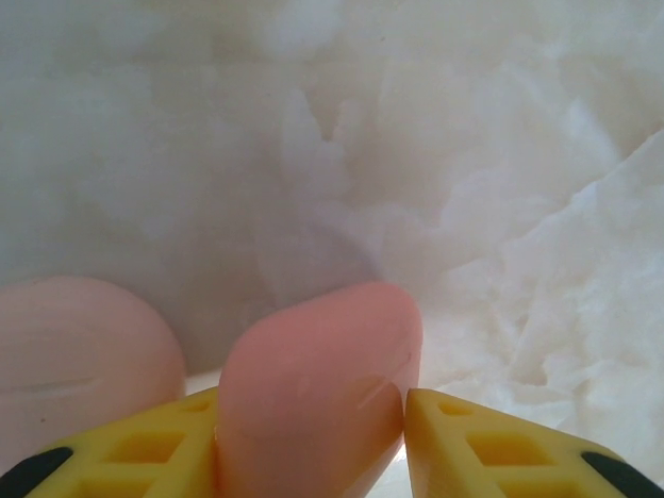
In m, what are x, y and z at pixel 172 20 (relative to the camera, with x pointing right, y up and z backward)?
(-0.036, 0.051, -0.093)

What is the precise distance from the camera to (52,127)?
0.089m

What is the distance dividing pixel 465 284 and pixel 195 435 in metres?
0.086

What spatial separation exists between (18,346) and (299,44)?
0.289 ft

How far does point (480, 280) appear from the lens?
0.122m

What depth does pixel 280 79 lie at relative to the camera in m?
0.101

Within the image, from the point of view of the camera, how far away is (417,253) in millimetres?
116

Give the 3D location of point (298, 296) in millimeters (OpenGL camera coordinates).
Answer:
(-9, -12, -108)

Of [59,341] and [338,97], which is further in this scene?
[338,97]

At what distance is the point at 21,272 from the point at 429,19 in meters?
0.116

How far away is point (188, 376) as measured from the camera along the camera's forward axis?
10.3 centimetres

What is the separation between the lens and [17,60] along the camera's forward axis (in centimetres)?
8.6

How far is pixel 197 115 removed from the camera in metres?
0.097

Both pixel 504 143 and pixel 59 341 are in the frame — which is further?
pixel 504 143

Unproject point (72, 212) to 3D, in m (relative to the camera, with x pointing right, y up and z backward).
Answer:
(-0.058, 0.008, -0.092)

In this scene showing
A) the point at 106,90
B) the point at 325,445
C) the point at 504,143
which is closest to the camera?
the point at 325,445

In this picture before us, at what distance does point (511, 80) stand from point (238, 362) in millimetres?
105

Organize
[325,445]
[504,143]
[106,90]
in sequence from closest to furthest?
[325,445]
[106,90]
[504,143]

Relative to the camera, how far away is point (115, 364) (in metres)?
0.081

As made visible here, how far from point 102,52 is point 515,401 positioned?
14.7 centimetres

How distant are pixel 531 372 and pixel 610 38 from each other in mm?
103

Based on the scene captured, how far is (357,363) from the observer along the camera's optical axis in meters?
0.070

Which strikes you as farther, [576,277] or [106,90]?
[576,277]
